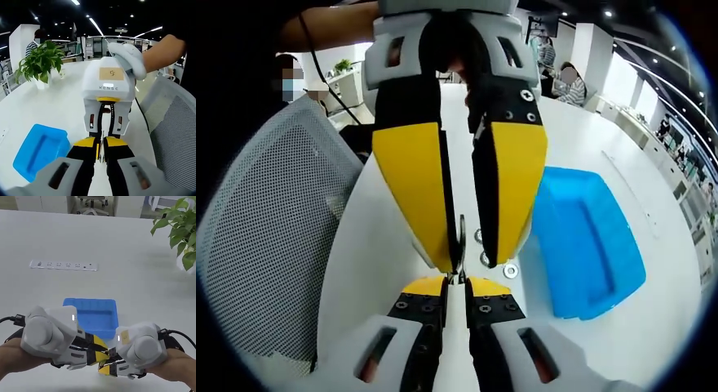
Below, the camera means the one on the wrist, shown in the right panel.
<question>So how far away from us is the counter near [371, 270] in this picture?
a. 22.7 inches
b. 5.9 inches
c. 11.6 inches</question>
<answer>b. 5.9 inches</answer>
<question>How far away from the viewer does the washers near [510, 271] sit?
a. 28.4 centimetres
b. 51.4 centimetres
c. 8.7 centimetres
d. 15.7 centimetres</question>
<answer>d. 15.7 centimetres</answer>
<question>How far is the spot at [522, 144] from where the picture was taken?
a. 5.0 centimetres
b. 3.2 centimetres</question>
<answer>a. 5.0 centimetres</answer>
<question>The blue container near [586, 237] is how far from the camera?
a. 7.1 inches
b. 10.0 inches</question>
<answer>a. 7.1 inches</answer>
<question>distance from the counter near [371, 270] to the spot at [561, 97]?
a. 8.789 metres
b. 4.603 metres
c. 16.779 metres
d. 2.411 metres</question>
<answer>d. 2.411 metres</answer>
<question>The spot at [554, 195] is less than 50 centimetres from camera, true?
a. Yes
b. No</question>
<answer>a. Yes</answer>
